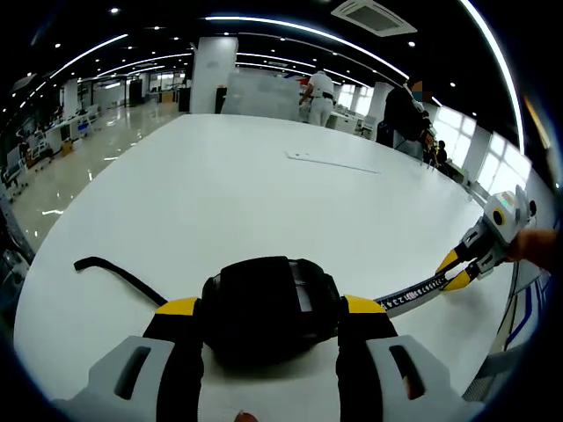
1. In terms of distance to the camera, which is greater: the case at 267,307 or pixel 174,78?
pixel 174,78
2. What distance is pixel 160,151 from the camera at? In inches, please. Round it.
15
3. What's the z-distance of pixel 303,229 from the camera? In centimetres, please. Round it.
25
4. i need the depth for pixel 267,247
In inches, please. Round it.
8
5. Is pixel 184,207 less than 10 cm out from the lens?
no
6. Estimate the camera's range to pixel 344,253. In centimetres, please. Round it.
22
